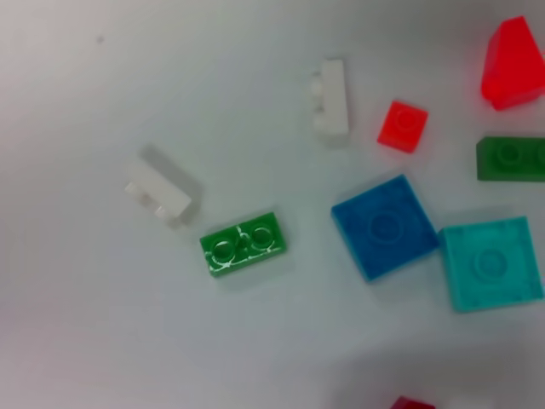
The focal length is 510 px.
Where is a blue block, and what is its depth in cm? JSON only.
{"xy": [385, 226], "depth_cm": 20.1}
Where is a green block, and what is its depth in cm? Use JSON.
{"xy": [254, 240], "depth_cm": 20.1}
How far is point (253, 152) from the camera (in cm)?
21.9
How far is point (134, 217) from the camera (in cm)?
21.4
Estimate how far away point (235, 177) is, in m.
0.22
